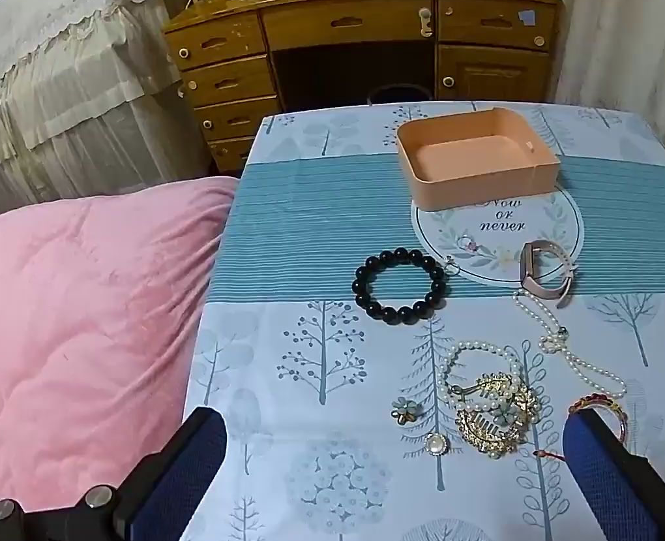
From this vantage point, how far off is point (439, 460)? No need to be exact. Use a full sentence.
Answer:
The z-distance from the camera to point (439, 460) is 12in.
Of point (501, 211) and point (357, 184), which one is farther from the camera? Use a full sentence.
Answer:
Of point (357, 184) and point (501, 211), the one farther from the camera is point (357, 184).
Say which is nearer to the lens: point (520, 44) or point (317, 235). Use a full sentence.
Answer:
Of point (317, 235) and point (520, 44), the one nearer the lens is point (317, 235).
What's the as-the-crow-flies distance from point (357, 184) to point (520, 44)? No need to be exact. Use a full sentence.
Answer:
From point (357, 184) to point (520, 44) it is 33in.
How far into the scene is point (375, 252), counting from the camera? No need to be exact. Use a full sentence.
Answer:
The camera sees point (375, 252) at a depth of 17in.
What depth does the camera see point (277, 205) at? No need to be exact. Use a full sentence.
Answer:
Point (277, 205) sits 20in from the camera.
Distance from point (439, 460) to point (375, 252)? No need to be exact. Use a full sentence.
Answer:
Point (375, 252) and point (439, 460) sit about 9in from each other.
